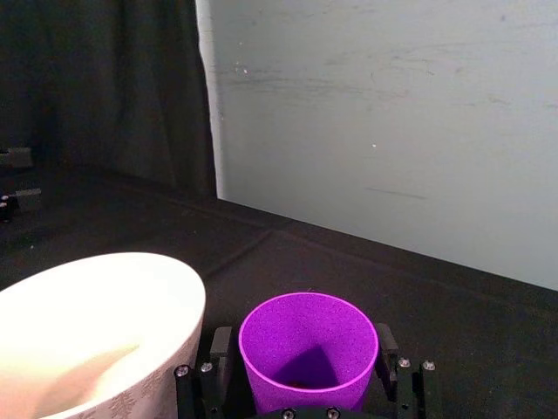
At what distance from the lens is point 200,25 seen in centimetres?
79.7

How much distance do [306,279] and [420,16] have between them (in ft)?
1.57

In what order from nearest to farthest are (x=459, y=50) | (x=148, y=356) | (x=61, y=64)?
(x=148, y=356) → (x=459, y=50) → (x=61, y=64)

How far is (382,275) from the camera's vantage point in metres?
0.34

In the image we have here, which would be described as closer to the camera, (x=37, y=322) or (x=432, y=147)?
(x=37, y=322)

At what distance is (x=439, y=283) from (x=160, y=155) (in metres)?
0.72

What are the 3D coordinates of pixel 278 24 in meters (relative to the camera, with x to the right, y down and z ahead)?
(0.000, -0.380, 0.698)

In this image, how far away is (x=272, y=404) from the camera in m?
0.13

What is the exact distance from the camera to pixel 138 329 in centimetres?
25.5

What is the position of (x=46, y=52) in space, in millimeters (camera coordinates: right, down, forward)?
(-457, -309, 670)

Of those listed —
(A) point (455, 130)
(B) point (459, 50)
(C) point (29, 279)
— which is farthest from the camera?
(A) point (455, 130)

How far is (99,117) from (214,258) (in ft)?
1.84

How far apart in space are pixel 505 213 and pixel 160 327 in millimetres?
576

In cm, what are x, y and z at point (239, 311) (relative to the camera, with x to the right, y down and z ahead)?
(-3.5, 9.2, 31.0)

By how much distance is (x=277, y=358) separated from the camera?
0.554 feet

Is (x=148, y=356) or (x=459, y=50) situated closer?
(x=148, y=356)

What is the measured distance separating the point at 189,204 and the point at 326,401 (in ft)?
1.43

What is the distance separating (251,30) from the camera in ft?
2.42

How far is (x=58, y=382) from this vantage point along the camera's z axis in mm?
224

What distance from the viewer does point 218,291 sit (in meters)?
0.34

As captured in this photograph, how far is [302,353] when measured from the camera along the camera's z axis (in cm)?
17.0

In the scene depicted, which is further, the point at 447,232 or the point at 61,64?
the point at 61,64

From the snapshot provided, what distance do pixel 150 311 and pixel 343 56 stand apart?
1.891ft
